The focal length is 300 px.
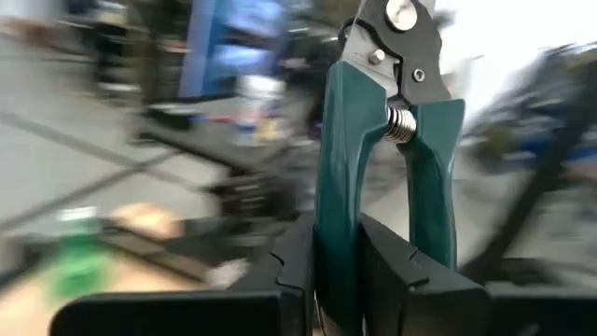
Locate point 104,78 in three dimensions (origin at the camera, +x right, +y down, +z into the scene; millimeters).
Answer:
(-2641, -1237, 4011)

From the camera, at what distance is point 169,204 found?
2.310 meters

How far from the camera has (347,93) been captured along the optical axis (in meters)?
0.100

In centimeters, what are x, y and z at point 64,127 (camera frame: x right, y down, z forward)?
(-240.6, -44.6, 304.4)

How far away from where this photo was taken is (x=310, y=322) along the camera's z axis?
0.073 metres

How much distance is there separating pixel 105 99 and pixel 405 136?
4.848m

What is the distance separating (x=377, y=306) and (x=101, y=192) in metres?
2.616

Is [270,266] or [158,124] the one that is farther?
[158,124]

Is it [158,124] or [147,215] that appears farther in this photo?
[158,124]

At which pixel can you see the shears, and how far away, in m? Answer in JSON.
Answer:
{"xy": [337, 252], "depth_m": 0.085}

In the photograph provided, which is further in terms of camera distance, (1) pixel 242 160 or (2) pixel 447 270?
(1) pixel 242 160

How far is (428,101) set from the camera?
0.118 meters

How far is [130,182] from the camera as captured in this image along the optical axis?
2454 mm

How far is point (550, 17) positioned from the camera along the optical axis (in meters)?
3.197

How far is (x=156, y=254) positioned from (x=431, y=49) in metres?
0.674

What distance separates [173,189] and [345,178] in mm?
2686

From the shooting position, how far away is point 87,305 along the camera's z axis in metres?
0.036

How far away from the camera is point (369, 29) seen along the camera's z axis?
123mm
